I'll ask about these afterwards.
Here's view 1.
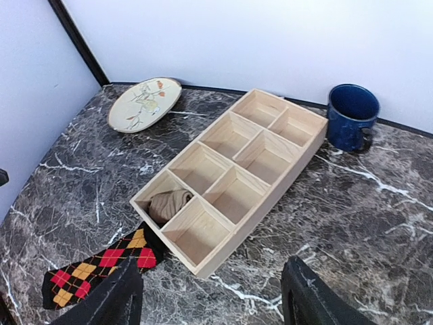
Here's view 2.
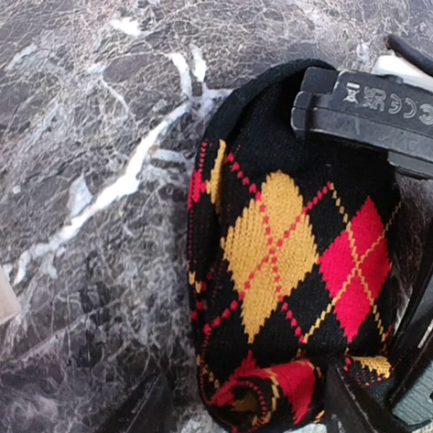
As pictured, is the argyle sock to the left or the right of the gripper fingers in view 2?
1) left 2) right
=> 2
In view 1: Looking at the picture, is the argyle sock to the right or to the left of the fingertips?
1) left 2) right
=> 1
